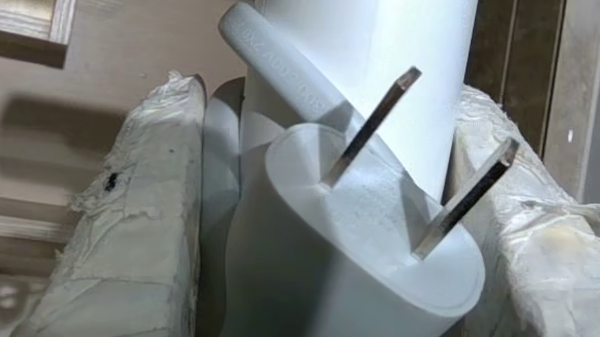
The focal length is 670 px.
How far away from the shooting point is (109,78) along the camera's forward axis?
2.341 ft

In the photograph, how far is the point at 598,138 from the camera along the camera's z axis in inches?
22.06

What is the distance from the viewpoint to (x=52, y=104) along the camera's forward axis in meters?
0.692

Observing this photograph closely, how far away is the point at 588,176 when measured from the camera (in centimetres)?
56.0

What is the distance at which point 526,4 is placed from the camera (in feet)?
1.961

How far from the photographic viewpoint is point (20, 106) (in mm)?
680

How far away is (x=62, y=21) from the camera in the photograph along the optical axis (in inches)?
22.91

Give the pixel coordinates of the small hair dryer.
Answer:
(377, 3)

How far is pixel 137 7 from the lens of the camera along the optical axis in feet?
2.360

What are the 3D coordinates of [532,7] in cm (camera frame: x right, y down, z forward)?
(20.4, -14.2, 59.0)
